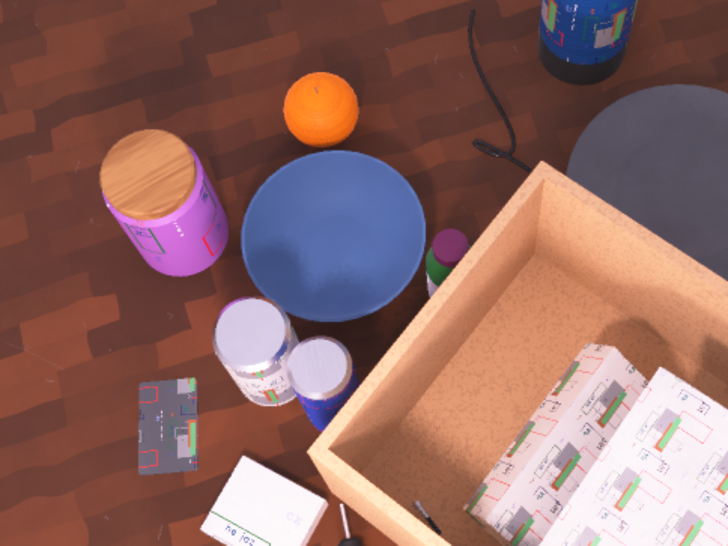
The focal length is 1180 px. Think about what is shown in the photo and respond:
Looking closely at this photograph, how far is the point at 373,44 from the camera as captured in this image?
120.1cm

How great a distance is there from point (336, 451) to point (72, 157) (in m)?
0.46

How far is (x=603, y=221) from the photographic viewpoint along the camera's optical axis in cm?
94.0

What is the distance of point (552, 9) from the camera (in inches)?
42.31

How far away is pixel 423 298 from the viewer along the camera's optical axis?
1100 millimetres

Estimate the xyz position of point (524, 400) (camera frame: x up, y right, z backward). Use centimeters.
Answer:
(-11.4, 14.3, -105.4)

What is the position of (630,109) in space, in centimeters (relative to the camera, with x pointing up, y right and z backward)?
(15.9, 25.8, -113.4)

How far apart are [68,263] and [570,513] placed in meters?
0.54

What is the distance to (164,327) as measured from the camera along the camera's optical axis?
1.11m

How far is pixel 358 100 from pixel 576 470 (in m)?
0.43

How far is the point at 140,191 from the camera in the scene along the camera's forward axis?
1.00 metres

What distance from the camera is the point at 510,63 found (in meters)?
1.18

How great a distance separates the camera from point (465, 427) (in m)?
1.05

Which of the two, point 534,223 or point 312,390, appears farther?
point 534,223

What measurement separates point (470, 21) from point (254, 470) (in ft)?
1.65
